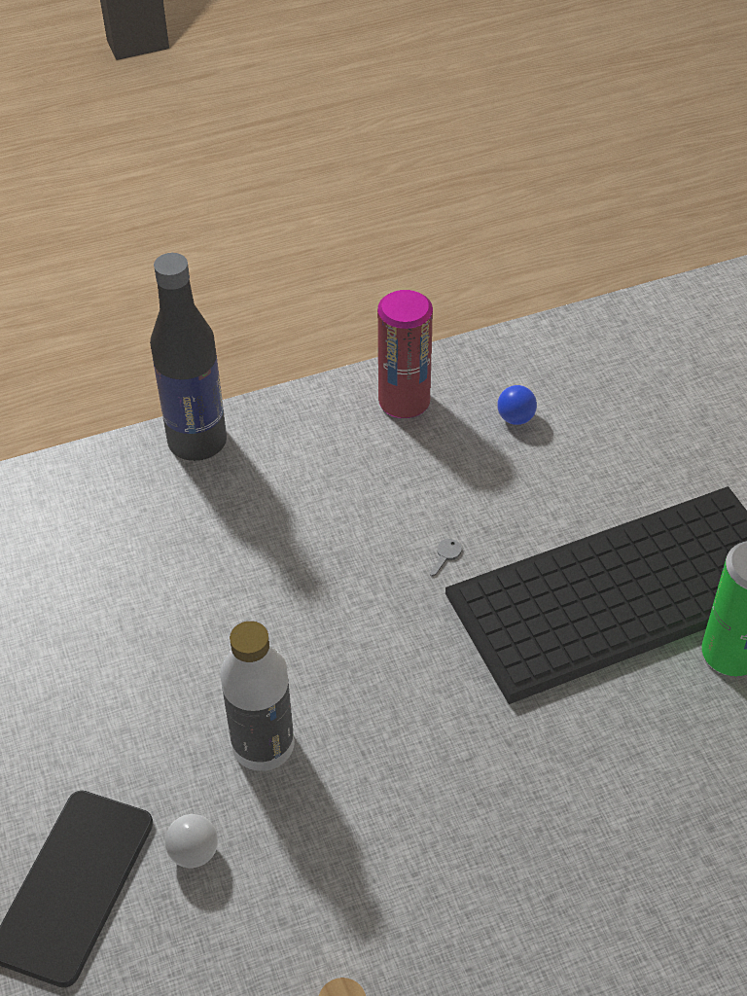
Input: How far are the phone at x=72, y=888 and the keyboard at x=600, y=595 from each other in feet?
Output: 1.7
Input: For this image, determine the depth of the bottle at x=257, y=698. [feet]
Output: 3.8
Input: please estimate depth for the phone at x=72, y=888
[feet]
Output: 3.9
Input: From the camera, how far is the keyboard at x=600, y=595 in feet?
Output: 4.4
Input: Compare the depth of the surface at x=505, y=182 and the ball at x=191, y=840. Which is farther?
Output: surface at x=505, y=182
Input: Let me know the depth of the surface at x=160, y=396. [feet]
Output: 4.7
